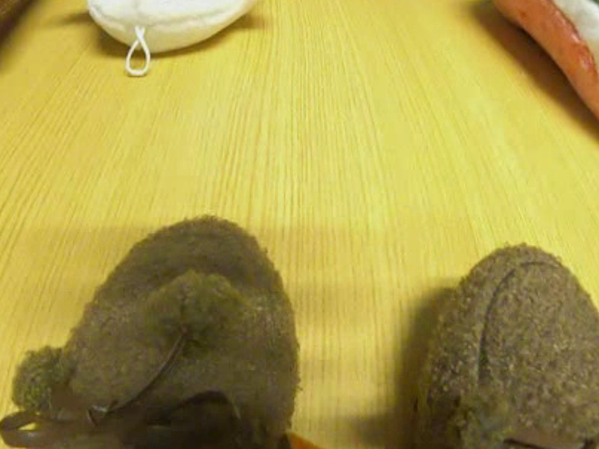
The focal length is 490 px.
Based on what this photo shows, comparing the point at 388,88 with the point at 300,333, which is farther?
the point at 388,88

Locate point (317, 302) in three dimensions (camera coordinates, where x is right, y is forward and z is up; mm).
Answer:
(8, 214, -40)

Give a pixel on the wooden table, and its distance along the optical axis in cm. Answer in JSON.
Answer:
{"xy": [338, 139], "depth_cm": 29.3}

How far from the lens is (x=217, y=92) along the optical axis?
0.32 m

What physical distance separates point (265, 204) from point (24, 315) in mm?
137

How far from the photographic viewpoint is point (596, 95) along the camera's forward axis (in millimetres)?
312

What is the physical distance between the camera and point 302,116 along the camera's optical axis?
30.6 centimetres

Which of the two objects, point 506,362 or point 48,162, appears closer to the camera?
point 506,362

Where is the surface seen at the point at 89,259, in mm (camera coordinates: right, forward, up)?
(-102, 223, -19)

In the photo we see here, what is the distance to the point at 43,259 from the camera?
22.1cm

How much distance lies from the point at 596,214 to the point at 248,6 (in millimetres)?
307

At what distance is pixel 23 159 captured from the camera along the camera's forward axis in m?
0.27

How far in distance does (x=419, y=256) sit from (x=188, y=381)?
14.9cm

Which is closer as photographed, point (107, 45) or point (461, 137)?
point (461, 137)

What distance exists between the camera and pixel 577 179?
29.1 centimetres

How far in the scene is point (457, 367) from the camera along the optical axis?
0.15m

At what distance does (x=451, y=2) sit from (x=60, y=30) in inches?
16.54

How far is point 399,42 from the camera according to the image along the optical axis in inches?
15.49
